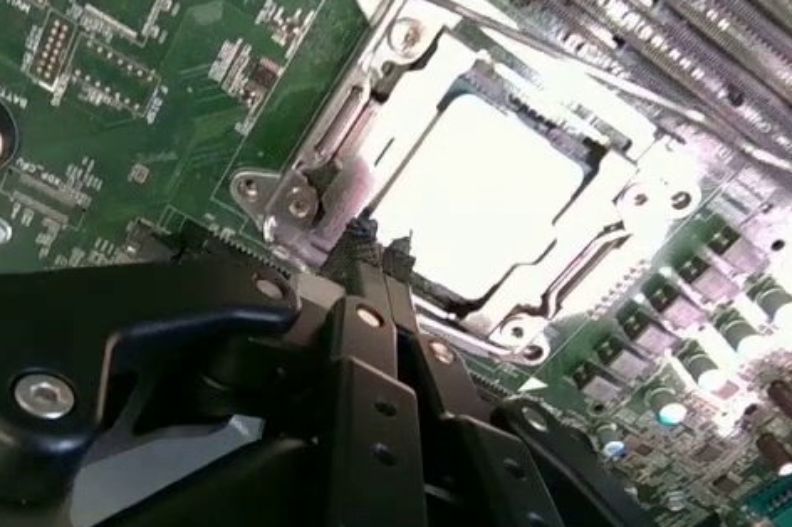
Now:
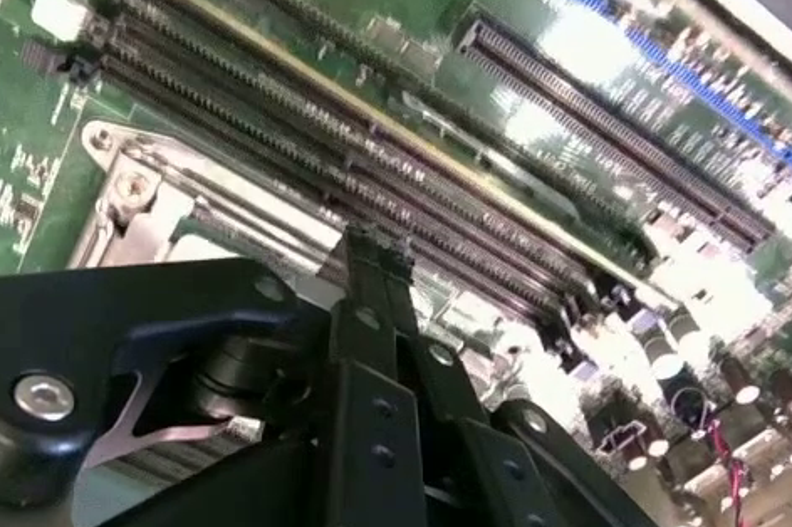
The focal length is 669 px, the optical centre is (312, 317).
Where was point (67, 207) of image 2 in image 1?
[311, 73]
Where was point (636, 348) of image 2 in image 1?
out of view
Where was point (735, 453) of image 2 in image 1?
out of view
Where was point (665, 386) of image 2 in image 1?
out of view
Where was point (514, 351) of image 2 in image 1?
[778, 245]
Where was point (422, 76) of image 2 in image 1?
out of view
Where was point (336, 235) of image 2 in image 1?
[616, 101]
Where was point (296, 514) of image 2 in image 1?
on the gripper
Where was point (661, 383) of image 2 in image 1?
out of view
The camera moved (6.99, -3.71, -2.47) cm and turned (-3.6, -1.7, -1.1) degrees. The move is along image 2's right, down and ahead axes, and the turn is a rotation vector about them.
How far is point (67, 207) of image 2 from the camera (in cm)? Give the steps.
Match in image 1: (311, 73)
Lens distortion: small
Corrected for the turn = (311, 73) rotated by (3.6, 1.7, 1.1) degrees = (336, 24)
Disparity in x = 336 − 67 = 269 px
Pixels from centre = 336 − 312 = 24 px
Depth = (focal length × move right − pixels from centre × move ahead) / disparity = (669 × 6.99 − 24 × (-2.47)) / 269 = (4676.31 − (-59.28)) / 269 = 4735.59 / 269 = 17.6 cm
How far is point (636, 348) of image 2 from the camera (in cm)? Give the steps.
Match in image 1: out of view, so can't triangulate
Estimated depth ≈ 19.0 cm
